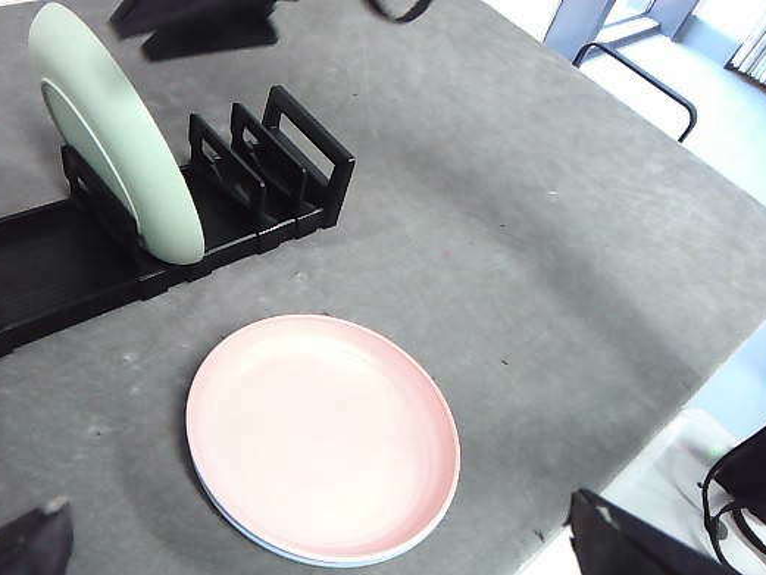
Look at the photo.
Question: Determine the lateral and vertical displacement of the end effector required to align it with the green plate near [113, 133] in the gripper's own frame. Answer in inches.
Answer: Move 5.1 in to the left and 2.1 in up.

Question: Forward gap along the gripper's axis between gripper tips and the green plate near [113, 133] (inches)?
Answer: Close to 12.9 in.

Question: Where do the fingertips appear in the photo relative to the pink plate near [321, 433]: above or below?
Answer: In the photo, the fingertips are below the pink plate near [321, 433].

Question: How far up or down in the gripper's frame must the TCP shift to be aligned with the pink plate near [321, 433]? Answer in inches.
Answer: The up/down offset of the pink plate near [321, 433] from the tool axis, in the tool frame, is 6.4 in down.

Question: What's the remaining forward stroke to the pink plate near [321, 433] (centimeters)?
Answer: About 34.9 cm.

